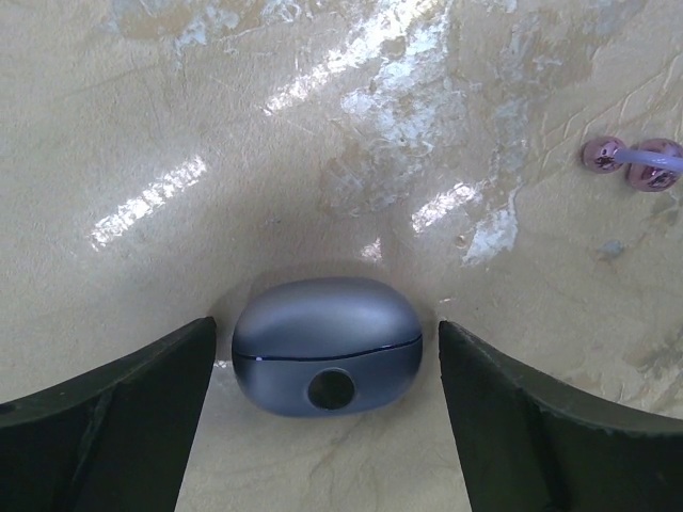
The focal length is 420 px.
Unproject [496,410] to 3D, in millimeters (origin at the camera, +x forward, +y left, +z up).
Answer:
(92, -33, -33)

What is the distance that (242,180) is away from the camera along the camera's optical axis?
0.458 ft

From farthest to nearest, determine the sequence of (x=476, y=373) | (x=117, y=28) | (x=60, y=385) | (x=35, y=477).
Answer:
1. (x=117, y=28)
2. (x=476, y=373)
3. (x=60, y=385)
4. (x=35, y=477)

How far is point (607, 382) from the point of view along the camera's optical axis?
173 mm

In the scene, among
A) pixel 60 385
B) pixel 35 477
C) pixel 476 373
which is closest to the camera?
pixel 35 477

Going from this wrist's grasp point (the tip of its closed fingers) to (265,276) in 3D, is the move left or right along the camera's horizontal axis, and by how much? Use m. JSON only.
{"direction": "left", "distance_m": 0.021}

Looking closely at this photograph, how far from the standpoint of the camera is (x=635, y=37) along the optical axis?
5.46 inches

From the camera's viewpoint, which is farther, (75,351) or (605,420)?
(75,351)

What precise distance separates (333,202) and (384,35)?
56 millimetres

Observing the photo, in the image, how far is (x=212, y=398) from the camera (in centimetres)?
15.9

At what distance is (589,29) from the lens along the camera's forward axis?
5.39 inches

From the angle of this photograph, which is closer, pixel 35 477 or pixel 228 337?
pixel 35 477

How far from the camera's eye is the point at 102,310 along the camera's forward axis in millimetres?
147

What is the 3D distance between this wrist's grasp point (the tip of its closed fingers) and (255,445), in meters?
0.060

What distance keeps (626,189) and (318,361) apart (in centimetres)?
12.8

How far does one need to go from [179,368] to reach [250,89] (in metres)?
0.088

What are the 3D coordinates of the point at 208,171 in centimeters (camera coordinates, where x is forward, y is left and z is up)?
(13.8, 4.6, 2.9)

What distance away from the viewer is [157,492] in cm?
10.1

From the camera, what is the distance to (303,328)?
0.127 m

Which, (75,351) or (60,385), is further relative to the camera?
(75,351)

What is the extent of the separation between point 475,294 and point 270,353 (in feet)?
0.261

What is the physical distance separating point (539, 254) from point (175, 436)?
136 mm

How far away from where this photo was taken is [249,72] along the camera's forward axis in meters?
0.131

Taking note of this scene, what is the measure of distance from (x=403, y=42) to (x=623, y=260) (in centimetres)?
11.6

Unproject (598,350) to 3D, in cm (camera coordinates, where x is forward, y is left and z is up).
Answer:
(16.9, -10.2, -3.7)

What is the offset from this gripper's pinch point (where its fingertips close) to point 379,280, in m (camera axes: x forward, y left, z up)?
(0.004, -0.020, 0.017)

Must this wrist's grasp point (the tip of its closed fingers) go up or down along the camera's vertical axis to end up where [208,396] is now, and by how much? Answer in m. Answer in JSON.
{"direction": "down", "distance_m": 0.028}
